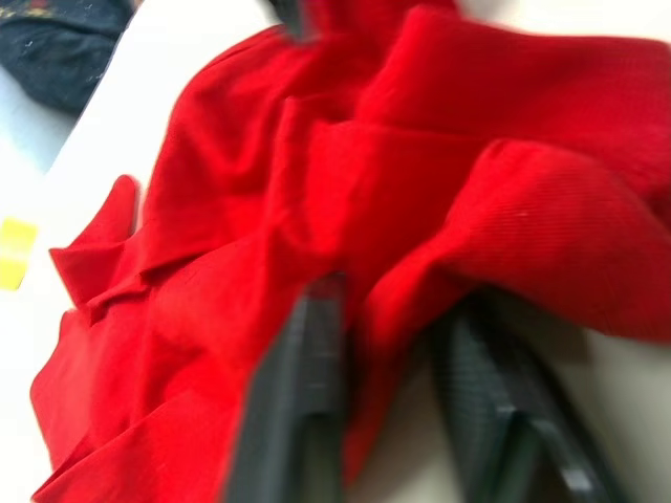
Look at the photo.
Input: What is the depth value of point column 511, row 175 (mm)?
Output: 66
Input: Depth check: which is nearer the camera, point column 170, row 363 or point column 237, row 297?
Output: point column 237, row 297
Input: Could you check if point column 56, row 23 is closer to the camera than 600 mm? Write 1 for yes and 0 for no.
Output: 0
Input: In this picture, how far from the camera is point column 230, row 355 (mm)?
Output: 94
Input: What's the distance to point column 420, row 77 from the camera position (mm)?
Output: 87
Input: How far away from the viewer does point column 235, row 306 sit (mm)?
Output: 98
